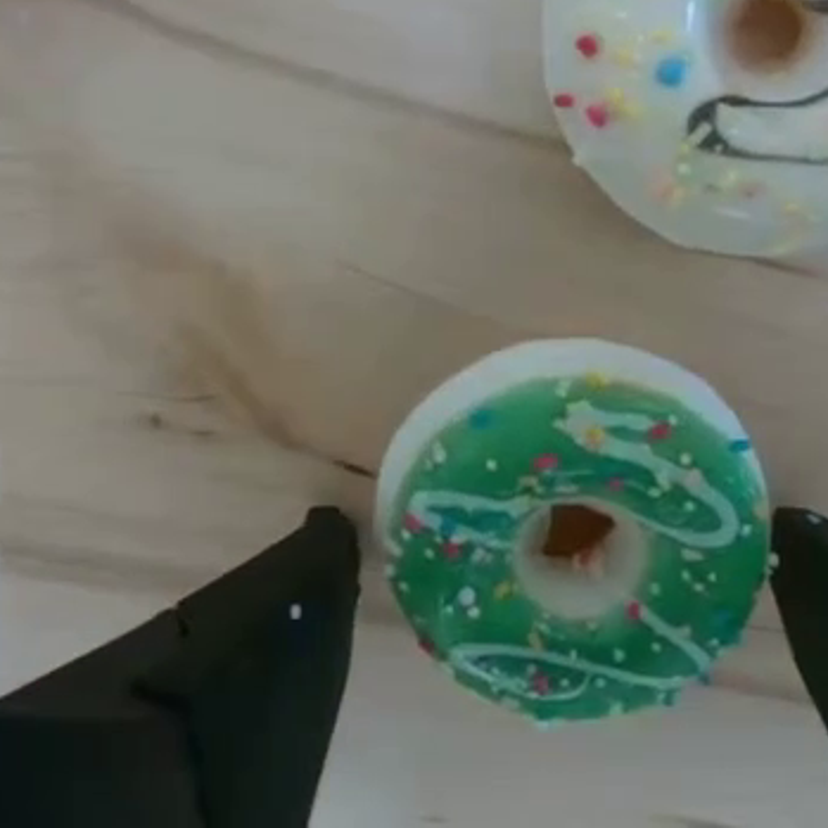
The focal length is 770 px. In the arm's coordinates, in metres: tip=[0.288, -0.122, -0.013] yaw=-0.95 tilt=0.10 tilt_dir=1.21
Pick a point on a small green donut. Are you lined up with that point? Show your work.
Small green donut: at (575, 544)
Where the gripper would land: (567, 538)
Offset right in the picture: about 0.000 m
Offset up in the picture: about 0.004 m
Picture right, in the arm's axes = (cos(yaw), sin(yaw)) = (cos(-0.95), sin(-0.95)) = (0.582, -0.813)
Picture up, in the arm's axes = (-sin(yaw), cos(yaw)) = (0.813, 0.582)
Move = offset right * picture right + offset up * picture up = 0.000 * (0.582, -0.813) + 0.004 * (0.813, 0.582) = (0.003, 0.002) m
Goal = tip + move = (0.288, -0.122) + (0.003, 0.002) = (0.291, -0.120) m
Length of the move = sqrt(0.003^2 + 0.002^2) = 0.004 m
Lined up (within 0.02 m)? 0.004 < 0.02, so yes
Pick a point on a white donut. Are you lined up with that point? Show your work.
White donut: at (776, 93)
Where the gripper would land: (567, 538)
Offset right in the picture: about 0.020 m
Offset up in the picture: about 0.057 m
Picture right, in the arm's axes = (cos(yaw), sin(yaw)) = (cos(-0.95), sin(-0.95)) = (0.582, -0.813)
Picture up, in the arm's axes = (-sin(yaw), cos(yaw)) = (0.813, 0.582)
Move = offset right * picture right + offset up * picture up = 0.020 * (0.582, -0.813) + 0.057 * (0.813, 0.582) = (0.058, 0.017) m
Goal = tip + move = (0.288, -0.122) + (0.058, 0.017) = (0.346, -0.105) m
Length of the move = sqrt(0.058^2 + 0.017^2) = 0.060 m
Lined up (within 0.02 m)? 0.060 >= 0.02, so no
